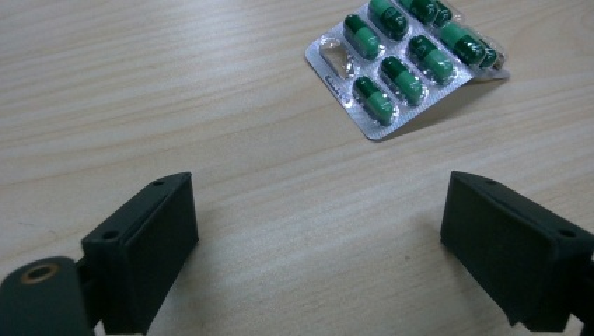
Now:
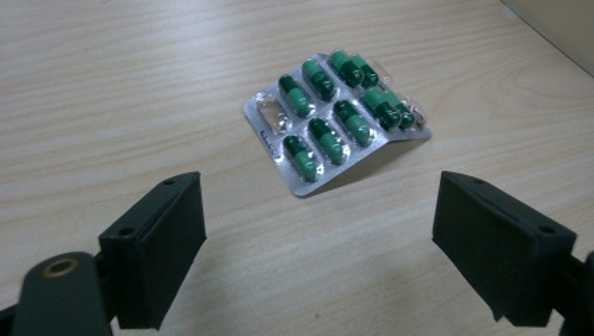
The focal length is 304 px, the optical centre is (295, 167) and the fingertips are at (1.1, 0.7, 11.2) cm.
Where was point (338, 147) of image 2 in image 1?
[417, 85]
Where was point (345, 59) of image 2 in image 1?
out of view
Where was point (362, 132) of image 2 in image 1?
[444, 67]
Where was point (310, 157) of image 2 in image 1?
[385, 98]
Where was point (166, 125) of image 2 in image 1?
[226, 74]
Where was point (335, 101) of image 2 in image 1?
[409, 39]
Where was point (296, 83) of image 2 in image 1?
[364, 22]
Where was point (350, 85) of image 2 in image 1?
[422, 22]
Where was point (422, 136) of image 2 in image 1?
[502, 76]
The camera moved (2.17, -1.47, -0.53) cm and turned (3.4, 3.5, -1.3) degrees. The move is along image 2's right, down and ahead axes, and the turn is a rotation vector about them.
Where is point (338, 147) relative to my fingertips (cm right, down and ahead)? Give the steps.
Match in image 1: (417, 85)
Lens distortion: small
Corrected for the turn = (417, 85) rotated by (-3.4, -3.5, 1.3) degrees = (396, 108)
Disparity in x = 396 - 338 = 58 px
Pixels from centre = 396 - 295 = 101 px
Depth = (focal length · move right - pixels from centre · move ahead) / disparity = (304 · 2.17 - 101 · (-0.53)) / 58 = (659.68 - (-53.53)) / 58 = 713.21 / 58 = 12.3 cm
Right of the camera = (x - centre x) · depth / focal length = (338 - 295) · 12.3 / 304 = 1.7 cm
Down from the camera = (y - centre y) · depth / focal length = (147 - 167) · 12.3 / 304 = -0.8 cm
From the fingertips = (right, down, depth) - fingertips = (1.7, -0.8, 12.3) - (1.1, 0.7, 11.2) = (0.6, -1.5, 1.1) cm
Would the fingertips close on that exact spot? maybe
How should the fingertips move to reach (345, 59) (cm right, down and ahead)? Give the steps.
Match in image 1: out of view, so can't triangulate
Depth by eye ≈ 14.2 cm
Right of the camera = (x - centre x) · depth / focal length = (345 - 295) · 14.2 / 304 = 2.3 cm
Down from the camera = (y - centre y) · depth / focal length = (59 - 167) · 14.2 / 304 = -5.0 cm
From the fingertips = (right, down, depth) - fingertips = (2.3, -5.0, 14.2) - (1.1, 0.7, 11.2) = (1.2, -5.7, 3.0) cm
Would the fingertips close on that exact spot? no
